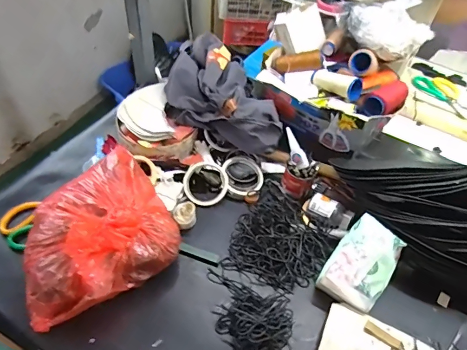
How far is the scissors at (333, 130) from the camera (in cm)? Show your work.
Edges: (338, 112), (338, 152)
Actual size across the line of sight ≈ 8.0 cm
Size in the image = 152 − 112 = 40 px
Focal length ≈ 370 px
Depth = focal length × actual size ÷ size in the image = 370 × 8.0 ÷ 40 = 74.0 cm
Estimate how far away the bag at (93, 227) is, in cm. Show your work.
Edges: (27, 309), (170, 213)
Actual size across the line of sight ≈ 29.5 cm
Size in the image = √((170 − 27)² + (309 − 213)²) = 172 px
Depth = focal length × actual size ÷ size in the image = 370 × 29.5 ÷ 172 = 63.5 cm
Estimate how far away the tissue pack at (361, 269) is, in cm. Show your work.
Edges: (386, 228), (338, 301)
Actual size across the line of sight ≈ 14.9 cm
Size in the image = √((386 − 338)² + (301 − 228)²) = 87 px
Depth = focal length × actual size ÷ size in the image = 370 × 14.9 ÷ 87 = 63.4 cm
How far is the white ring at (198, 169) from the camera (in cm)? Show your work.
Edges: (182, 183), (228, 183)
Actual size across the line of sight ≈ 9.6 cm
Size in the image = 228 − 182 = 46 px
Depth = focal length × actual size ÷ size in the image = 370 × 9.6 ÷ 46 = 77.2 cm
